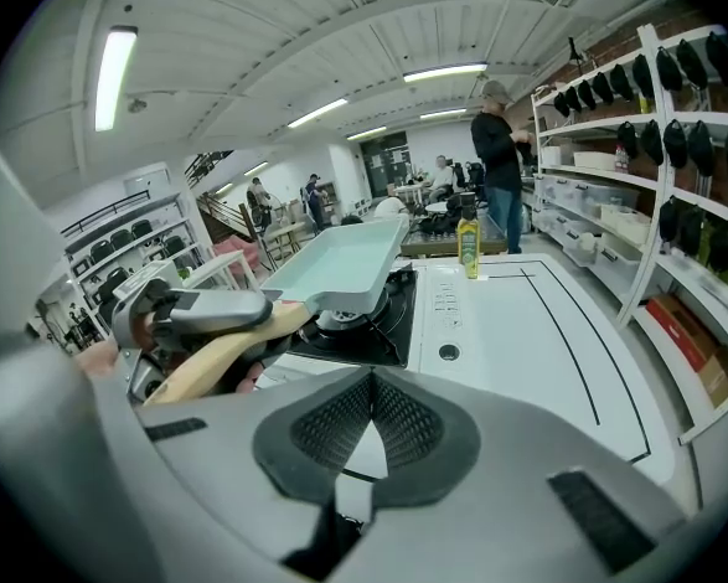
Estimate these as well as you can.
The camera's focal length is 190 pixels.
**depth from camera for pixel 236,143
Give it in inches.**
That's 119.5 inches.

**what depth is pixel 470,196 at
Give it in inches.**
That's 13.5 inches.

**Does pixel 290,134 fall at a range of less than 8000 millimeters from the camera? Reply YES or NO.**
YES.

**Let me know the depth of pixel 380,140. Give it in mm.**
I'd estimate 4715 millimeters.

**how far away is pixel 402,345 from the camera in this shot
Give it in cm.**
Close to 22.5 centimeters.

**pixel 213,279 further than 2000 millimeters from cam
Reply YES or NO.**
YES.

